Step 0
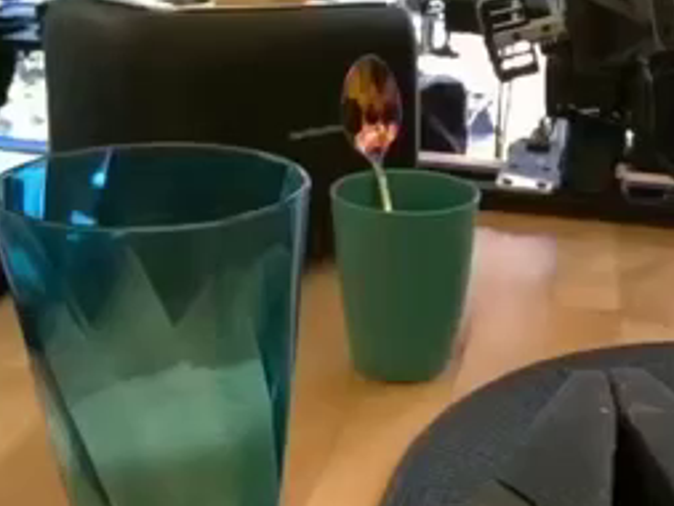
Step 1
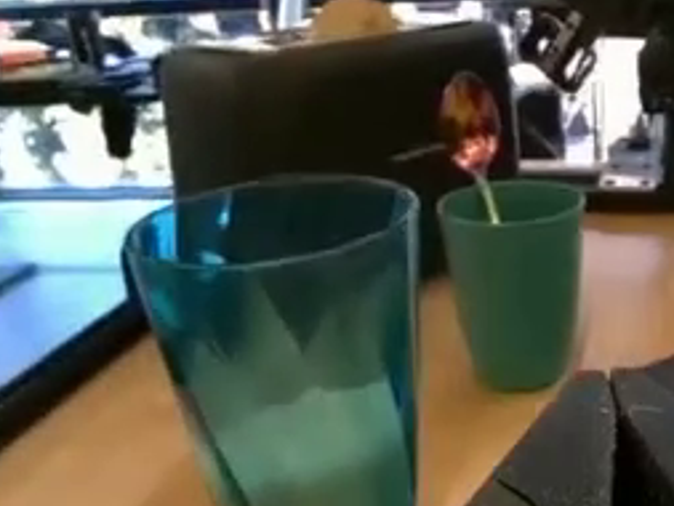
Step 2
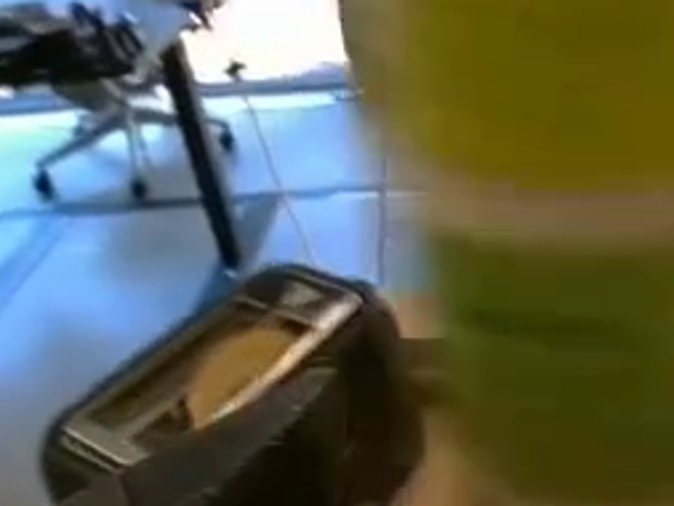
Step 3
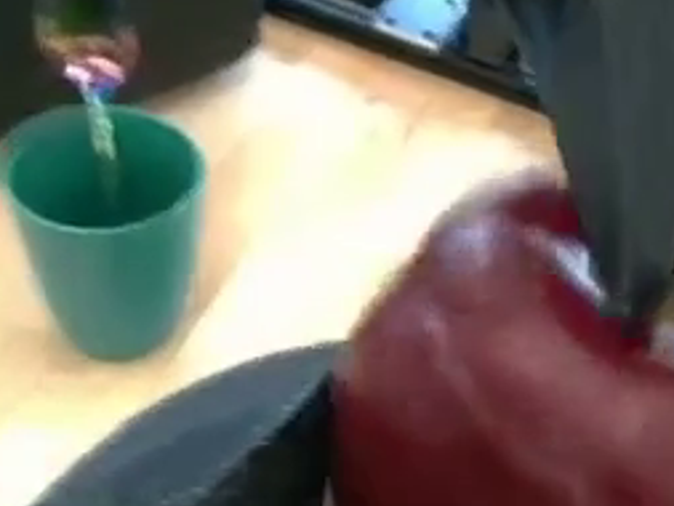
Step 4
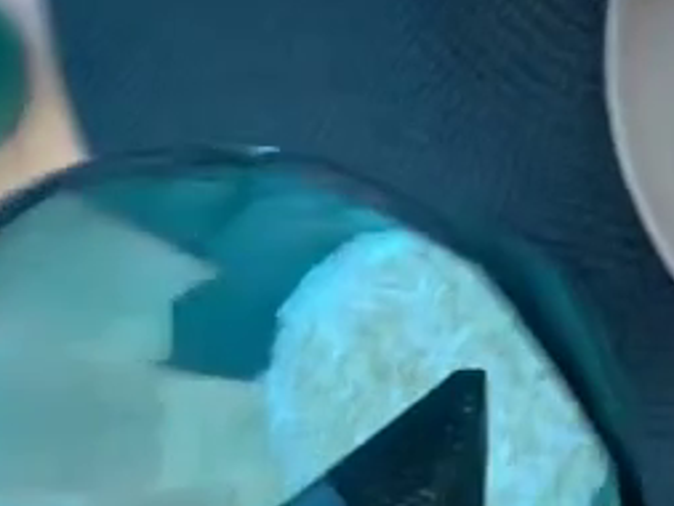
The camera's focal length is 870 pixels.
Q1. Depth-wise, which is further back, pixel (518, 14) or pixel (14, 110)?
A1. pixel (14, 110)

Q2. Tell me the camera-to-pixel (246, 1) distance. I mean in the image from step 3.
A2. approximately 56.1 cm

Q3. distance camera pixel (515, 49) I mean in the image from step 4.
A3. approximately 23.3 cm

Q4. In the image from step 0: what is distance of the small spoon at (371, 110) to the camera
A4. approximately 48.4 cm

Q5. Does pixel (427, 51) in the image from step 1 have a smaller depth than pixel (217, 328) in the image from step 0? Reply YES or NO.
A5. NO

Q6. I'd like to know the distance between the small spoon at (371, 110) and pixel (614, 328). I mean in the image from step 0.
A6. approximately 20.8 cm

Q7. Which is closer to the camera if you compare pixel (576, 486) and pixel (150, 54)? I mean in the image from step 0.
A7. pixel (576, 486)

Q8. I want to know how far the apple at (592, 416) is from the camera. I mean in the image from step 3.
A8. approximately 8.7 cm

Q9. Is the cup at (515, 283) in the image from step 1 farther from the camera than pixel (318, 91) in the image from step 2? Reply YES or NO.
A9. NO

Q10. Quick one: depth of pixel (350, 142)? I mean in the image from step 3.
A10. approximately 58.0 cm

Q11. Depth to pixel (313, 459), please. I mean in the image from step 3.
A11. approximately 10.1 cm

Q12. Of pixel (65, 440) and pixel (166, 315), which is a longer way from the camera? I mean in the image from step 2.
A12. pixel (166, 315)

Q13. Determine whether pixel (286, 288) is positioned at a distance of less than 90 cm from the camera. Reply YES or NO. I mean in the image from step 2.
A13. YES

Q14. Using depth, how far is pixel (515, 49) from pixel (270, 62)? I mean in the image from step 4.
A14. approximately 7.2 cm

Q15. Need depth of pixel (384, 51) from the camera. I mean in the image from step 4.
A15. approximately 24.6 cm

